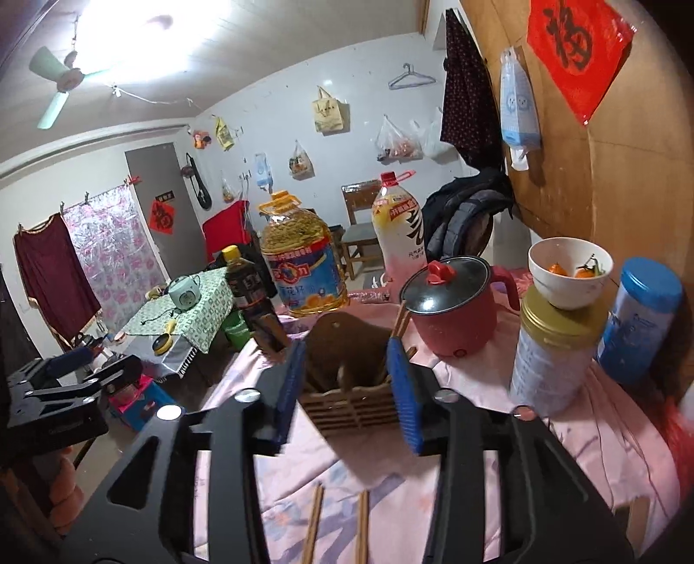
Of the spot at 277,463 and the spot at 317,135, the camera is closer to the spot at 277,463.
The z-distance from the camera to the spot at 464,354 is 0.43 m.
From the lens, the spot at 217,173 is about 2.70 m away.
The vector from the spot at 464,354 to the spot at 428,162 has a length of 2.24 m.
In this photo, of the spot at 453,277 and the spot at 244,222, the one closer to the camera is the spot at 453,277.
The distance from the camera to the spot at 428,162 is 2.24 m.
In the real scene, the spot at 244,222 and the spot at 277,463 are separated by 2.76 m, point to point.
